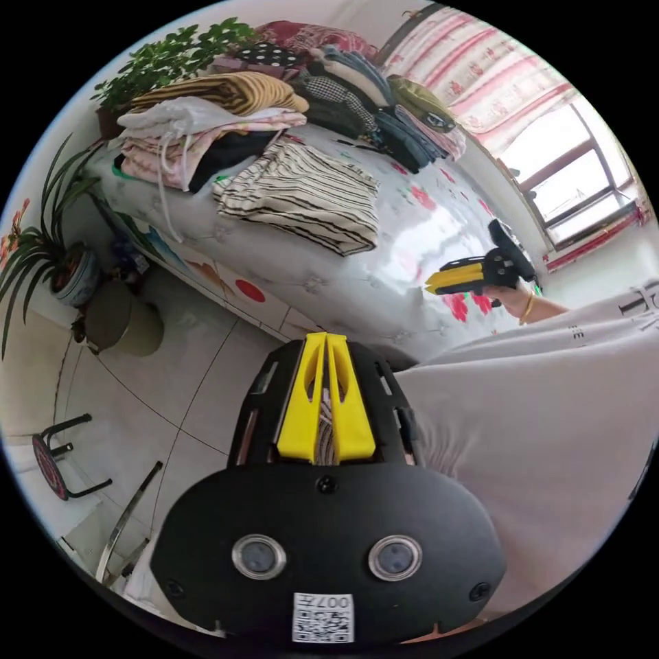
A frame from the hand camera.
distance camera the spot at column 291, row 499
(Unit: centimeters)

roughly 4.2 centimeters

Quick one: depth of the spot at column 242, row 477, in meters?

roughly 0.046 meters

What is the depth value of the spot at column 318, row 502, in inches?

roughly 1.6 inches

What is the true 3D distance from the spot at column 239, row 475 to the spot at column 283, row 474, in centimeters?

roughly 1.4 centimeters

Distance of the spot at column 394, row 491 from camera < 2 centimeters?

no

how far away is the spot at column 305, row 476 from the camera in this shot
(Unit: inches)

roughly 1.9 inches

